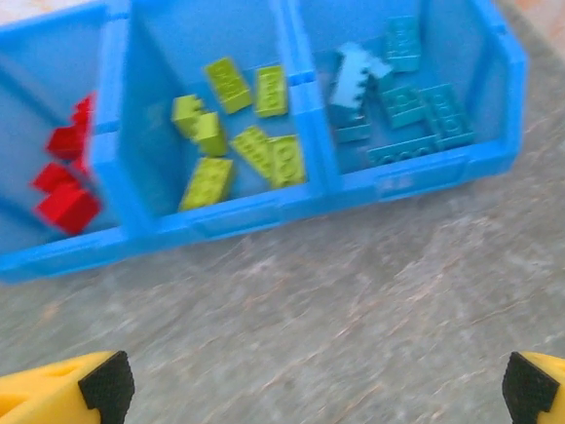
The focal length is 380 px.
- gripper move toward the light blue brick located at (403,47): right by 0.092 m, up by 0.068 m, forward by 0.372 m
- left or right from the gripper to the long yellow-green studded plastic brick located at (230,88): left
- fingers to the long yellow-green studded plastic brick located at (230,88) forward along the gripper's pointing direction: 0.365 m
